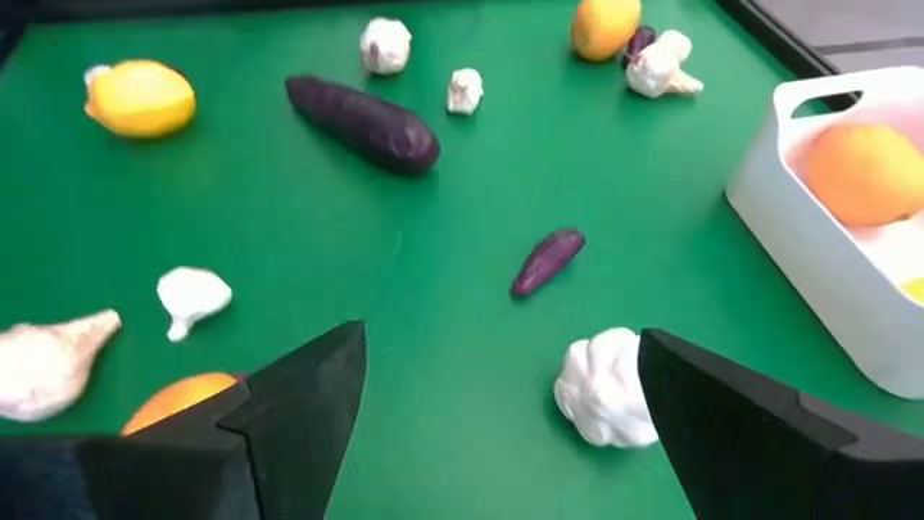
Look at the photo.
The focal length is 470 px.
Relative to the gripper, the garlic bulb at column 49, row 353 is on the left.
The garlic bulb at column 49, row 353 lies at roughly 0.221 m from the camera.
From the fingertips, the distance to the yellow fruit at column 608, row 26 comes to 0.407 m.
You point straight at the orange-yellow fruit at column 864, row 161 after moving 0.254 m to the right and 0.011 m up.
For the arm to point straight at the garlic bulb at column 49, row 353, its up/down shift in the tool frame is 0.063 m down.
